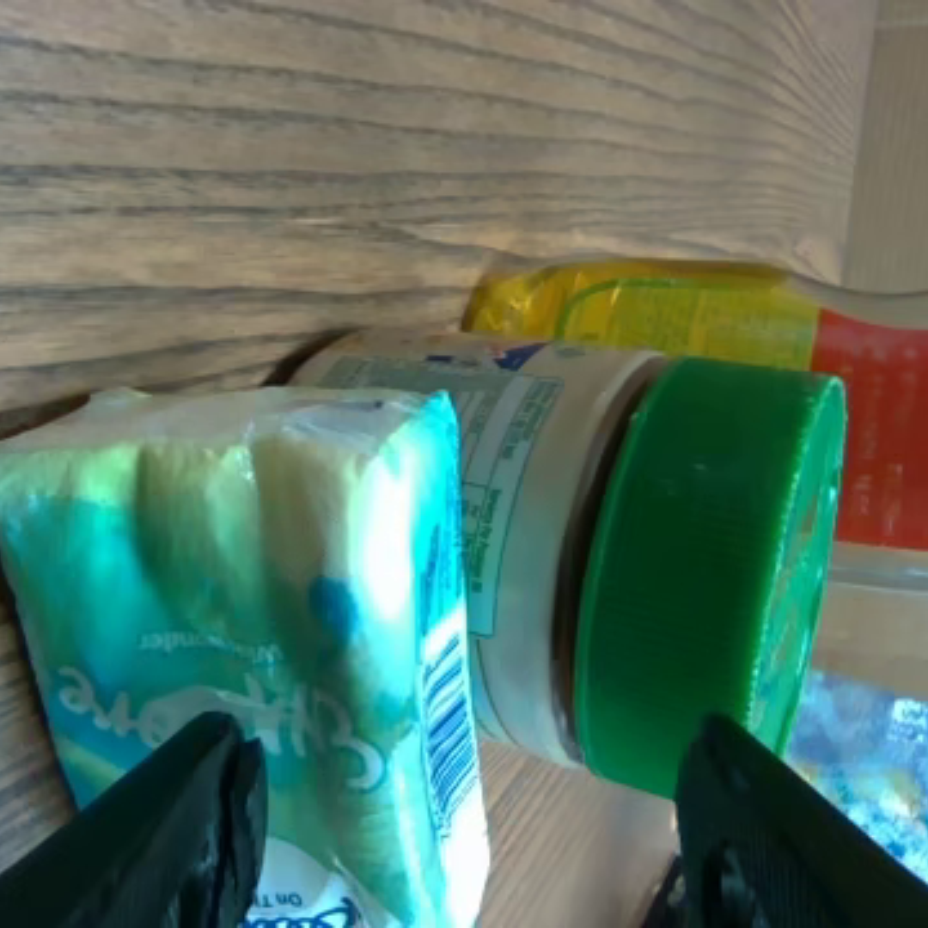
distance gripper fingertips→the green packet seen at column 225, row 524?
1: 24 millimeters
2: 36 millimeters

2: 36 millimeters

